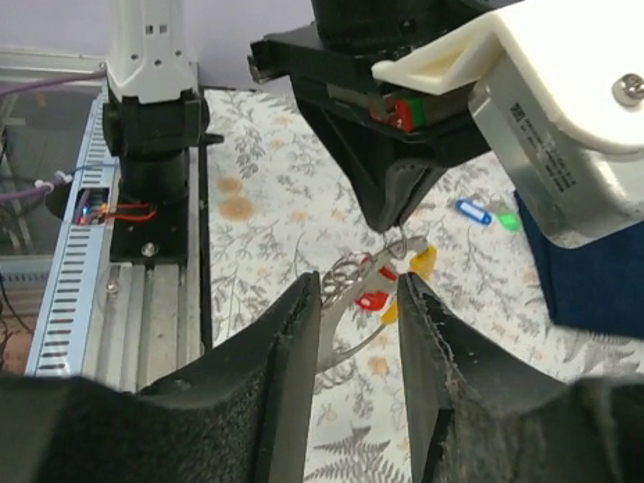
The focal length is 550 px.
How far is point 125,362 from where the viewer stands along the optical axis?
0.45m

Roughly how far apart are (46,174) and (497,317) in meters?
0.52

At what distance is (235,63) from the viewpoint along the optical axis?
0.83 meters

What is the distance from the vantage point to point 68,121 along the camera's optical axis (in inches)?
27.69

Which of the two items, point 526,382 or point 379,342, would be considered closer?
point 526,382

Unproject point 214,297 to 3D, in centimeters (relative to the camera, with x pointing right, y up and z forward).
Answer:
(-9.9, -5.1, 51.4)

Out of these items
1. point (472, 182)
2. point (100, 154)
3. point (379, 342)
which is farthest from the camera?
point (472, 182)

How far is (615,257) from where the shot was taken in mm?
599

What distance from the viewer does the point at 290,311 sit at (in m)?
0.11

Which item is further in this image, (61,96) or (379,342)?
(61,96)

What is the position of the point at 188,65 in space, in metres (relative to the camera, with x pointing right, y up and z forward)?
(-0.114, 0.151, 0.467)

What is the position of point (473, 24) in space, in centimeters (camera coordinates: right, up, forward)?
(3.0, 4.3, 10.3)

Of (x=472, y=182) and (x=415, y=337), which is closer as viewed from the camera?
(x=415, y=337)

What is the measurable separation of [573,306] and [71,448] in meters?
0.59

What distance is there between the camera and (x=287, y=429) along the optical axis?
0.09 metres

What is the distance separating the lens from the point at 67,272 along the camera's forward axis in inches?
20.04

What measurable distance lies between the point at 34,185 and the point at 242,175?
222 mm

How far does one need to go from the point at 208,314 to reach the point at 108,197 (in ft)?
0.59

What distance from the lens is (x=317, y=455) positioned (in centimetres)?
42.2

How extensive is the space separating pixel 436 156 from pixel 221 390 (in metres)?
0.10

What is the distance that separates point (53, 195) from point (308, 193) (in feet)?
0.88

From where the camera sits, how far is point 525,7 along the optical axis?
0.09 meters

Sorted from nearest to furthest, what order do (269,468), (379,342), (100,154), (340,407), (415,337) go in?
1. (269,468)
2. (415,337)
3. (340,407)
4. (379,342)
5. (100,154)
